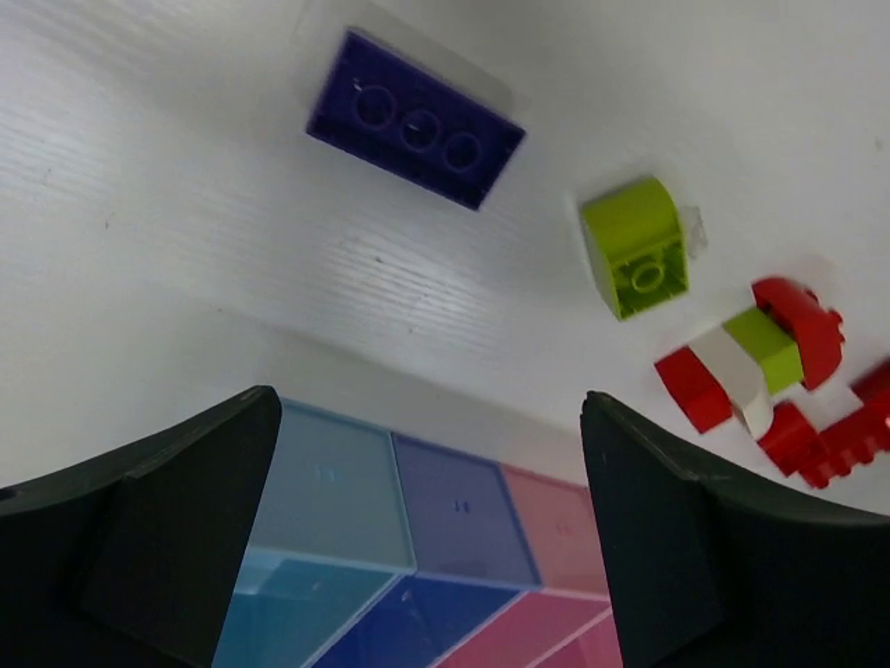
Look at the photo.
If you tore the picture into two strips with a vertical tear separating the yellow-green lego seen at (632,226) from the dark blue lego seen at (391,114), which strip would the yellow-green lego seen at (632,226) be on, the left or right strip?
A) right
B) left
A
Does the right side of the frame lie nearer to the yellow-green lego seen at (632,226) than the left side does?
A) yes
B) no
A
